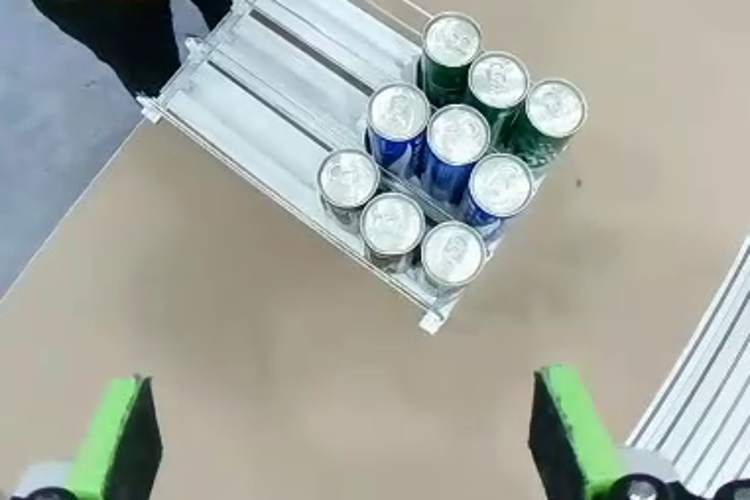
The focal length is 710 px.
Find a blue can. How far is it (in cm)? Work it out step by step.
Location: (396, 107)
Edges: (367, 124), (425, 133)
Span in the image = √((425 − 367)² + (133 − 124)²) = 59 px
Actual span ≈ 4.8 cm
Depth = focal length × actual span ÷ span in the image = 710 × 4.8 ÷ 59 = 57.8 cm
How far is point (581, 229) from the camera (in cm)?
67.8
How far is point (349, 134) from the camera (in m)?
0.715
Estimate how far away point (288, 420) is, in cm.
64.5
